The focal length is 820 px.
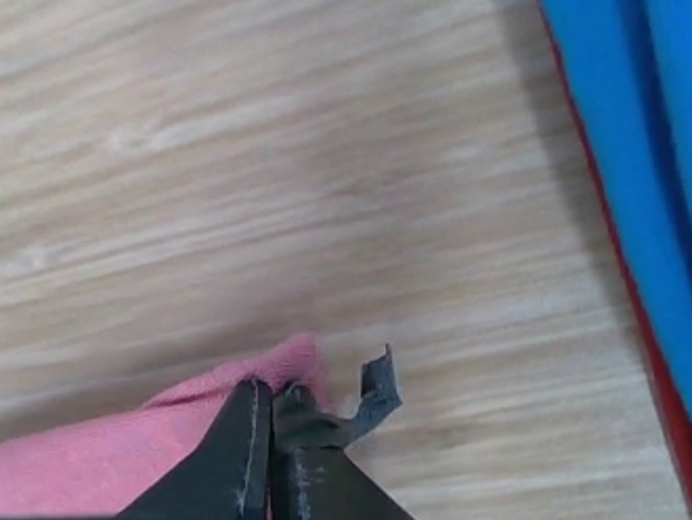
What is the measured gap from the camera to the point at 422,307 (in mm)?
162

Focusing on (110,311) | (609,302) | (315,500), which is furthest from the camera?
(110,311)

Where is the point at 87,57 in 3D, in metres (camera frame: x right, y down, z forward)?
(-0.054, -0.042, 0.170)

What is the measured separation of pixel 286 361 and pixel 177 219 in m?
0.038

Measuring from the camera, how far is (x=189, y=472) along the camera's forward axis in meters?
0.098

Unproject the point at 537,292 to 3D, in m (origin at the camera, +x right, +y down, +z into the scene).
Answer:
(0.036, 0.006, 0.157)

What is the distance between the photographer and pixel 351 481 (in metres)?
0.099

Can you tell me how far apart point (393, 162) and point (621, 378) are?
59 millimetres

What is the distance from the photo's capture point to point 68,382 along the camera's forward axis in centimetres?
18.1

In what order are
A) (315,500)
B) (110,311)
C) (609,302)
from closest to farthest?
(315,500) < (609,302) < (110,311)

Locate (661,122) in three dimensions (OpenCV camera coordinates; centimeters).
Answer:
(4.1, -1.8, 11.0)

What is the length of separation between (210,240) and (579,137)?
0.074m

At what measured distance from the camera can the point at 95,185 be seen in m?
0.173

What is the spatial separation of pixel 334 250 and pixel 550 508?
6.6cm

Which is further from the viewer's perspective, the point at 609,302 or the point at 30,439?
the point at 30,439

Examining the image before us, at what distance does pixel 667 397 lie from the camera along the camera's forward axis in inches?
5.98

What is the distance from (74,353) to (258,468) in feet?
0.307

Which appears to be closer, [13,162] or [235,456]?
[235,456]

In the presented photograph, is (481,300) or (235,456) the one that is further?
(481,300)

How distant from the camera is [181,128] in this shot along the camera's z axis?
167 mm

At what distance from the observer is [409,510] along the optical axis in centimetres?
16.8

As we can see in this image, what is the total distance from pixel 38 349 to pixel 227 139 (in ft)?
0.216

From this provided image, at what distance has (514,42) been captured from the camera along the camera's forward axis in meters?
0.152
